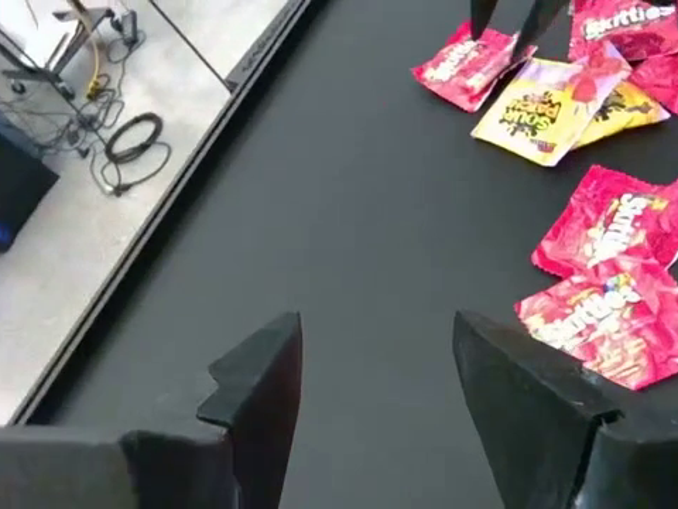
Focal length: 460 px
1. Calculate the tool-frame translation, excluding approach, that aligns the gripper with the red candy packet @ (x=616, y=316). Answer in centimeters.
right: 14.8 centimeters, down: 6.3 centimeters
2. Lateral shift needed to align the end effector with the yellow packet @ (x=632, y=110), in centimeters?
right: 19.4 centimeters
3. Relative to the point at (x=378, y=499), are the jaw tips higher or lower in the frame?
higher
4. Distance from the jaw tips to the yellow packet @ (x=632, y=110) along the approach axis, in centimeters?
~23.4 centimeters
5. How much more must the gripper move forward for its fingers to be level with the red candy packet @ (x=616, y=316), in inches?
~5.3 inches
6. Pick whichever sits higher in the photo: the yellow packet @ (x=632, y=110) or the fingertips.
the yellow packet @ (x=632, y=110)
